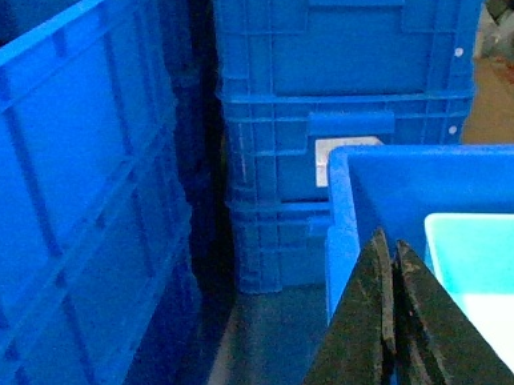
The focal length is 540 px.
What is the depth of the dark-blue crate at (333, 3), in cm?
60.1
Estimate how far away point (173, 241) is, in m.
0.625
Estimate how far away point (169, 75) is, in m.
0.631
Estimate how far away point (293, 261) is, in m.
0.761
